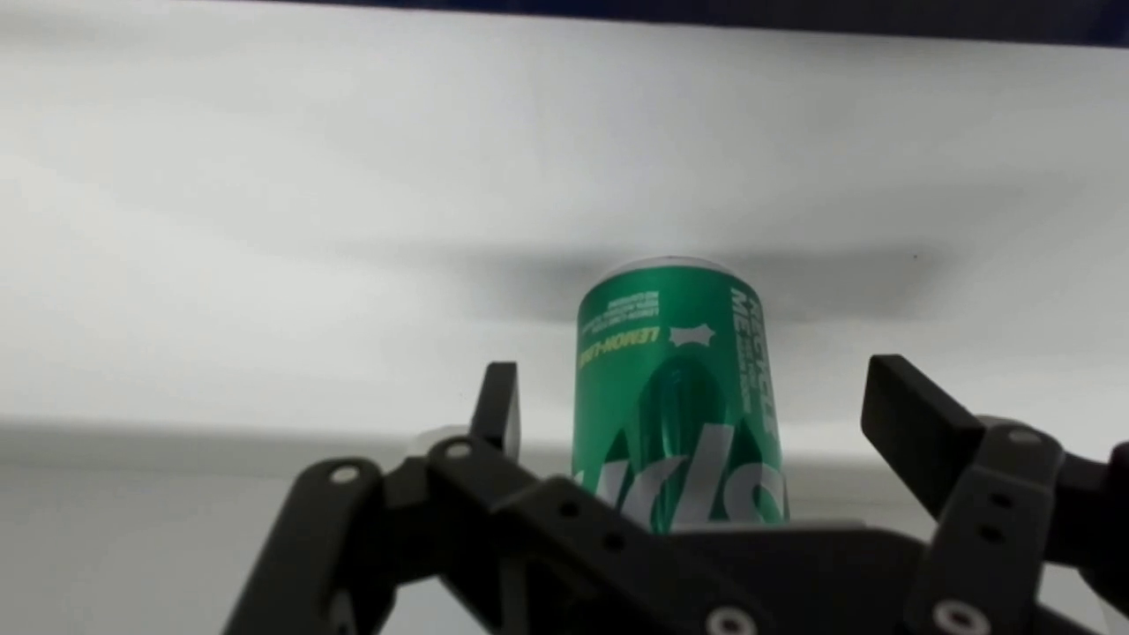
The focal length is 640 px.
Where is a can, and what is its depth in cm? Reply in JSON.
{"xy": [670, 378], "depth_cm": 17.4}
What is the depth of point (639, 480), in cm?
16.5
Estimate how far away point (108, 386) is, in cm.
27.9
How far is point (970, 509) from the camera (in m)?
0.09
